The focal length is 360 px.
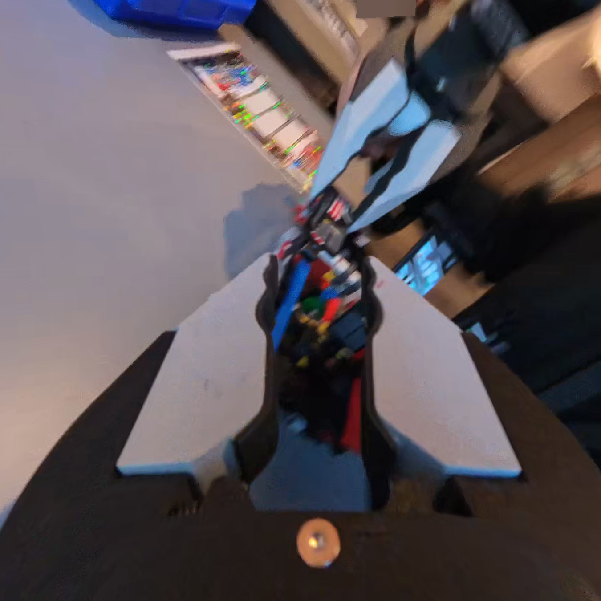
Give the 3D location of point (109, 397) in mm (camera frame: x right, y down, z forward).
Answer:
(-40, 20, 79)

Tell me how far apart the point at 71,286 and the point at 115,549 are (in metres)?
0.168

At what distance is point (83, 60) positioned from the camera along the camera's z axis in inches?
10.63

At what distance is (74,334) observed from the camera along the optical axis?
178 millimetres

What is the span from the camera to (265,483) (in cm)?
20.5

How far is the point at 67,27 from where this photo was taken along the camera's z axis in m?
0.274

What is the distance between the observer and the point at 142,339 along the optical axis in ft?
0.653

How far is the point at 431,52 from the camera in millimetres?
220

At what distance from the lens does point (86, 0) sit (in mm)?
304

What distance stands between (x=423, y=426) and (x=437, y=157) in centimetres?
21.3

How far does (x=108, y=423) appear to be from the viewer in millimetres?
73

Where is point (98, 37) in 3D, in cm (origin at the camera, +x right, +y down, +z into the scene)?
(-16.0, -21.2, 29.3)

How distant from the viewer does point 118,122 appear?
26.4 centimetres

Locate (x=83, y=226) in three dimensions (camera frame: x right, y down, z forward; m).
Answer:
(-0.120, -0.042, 0.208)

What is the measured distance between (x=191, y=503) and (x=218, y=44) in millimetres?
515

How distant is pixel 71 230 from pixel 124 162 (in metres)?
0.074

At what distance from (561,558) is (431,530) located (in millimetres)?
20
